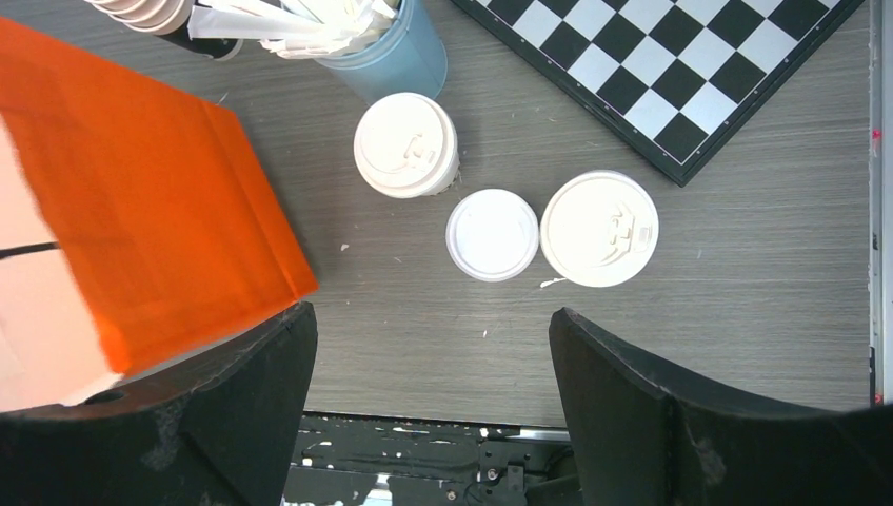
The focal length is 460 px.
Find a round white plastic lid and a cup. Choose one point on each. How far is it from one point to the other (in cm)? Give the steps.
Round white plastic lid: at (404, 141), depth ~ 38.2 cm
Cup: at (398, 65), depth ~ 39.1 cm
Gap across the image ~ 6.8 cm
Depth gap = 39.1 - 38.2 = 0.9 cm
Straight-line distance = sqrt(gap across the image**2 + depth gap**2) = sqrt(6.8**2 + 0.9**2) = 6.9 cm
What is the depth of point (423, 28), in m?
0.40
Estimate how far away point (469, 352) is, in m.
0.49
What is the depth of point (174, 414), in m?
0.07
